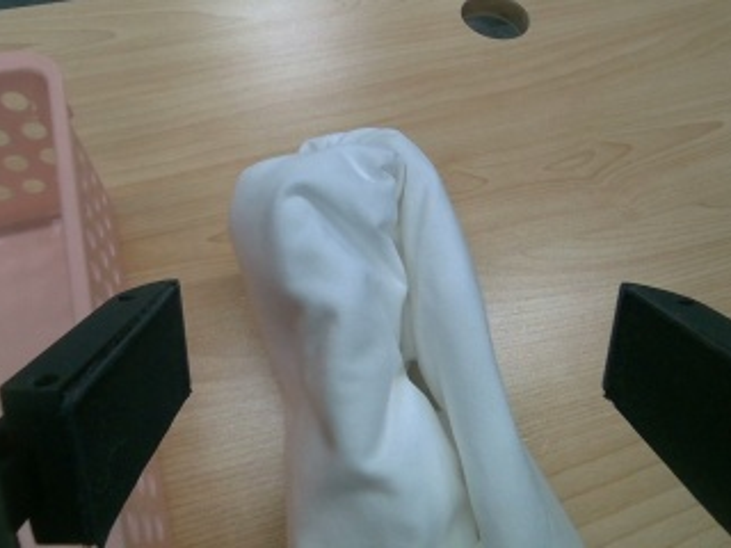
The cloth at (373, 343) — depth, in centimeters?

15.0 cm.

What is the distance between the camera and point (213, 291), in centimeters?

23.9 cm.

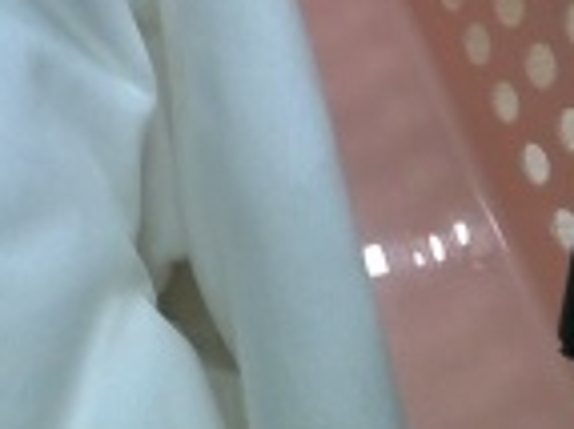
Point (375, 150) — depth, in centimeters?

21.4 cm.

What is the distance between the camera and the cloth at (102, 210), in centimeters?

12.1 cm.

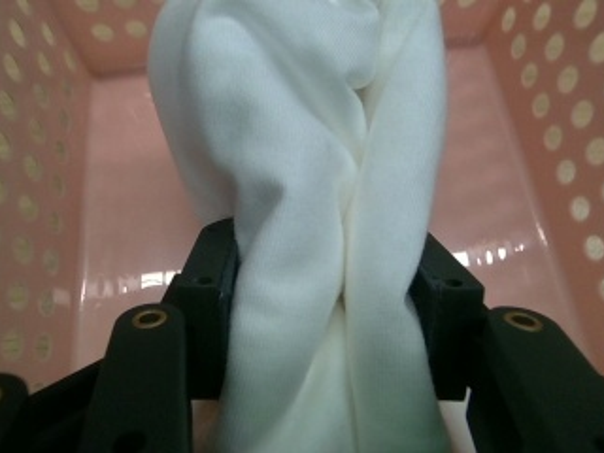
Point (533, 153) — depth, in centimeters?

17.5 cm.

What is the distance between the camera and the white cloth at (302, 178), in centimeters?

7.1 cm.

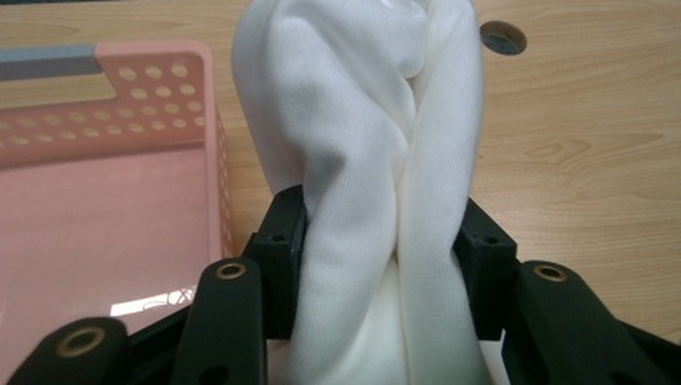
The cloth at (378, 161) — depth, in centimeters?

7.4 cm.

What is the distance between the camera and point (34, 45), in centimeters?

30.1 cm.

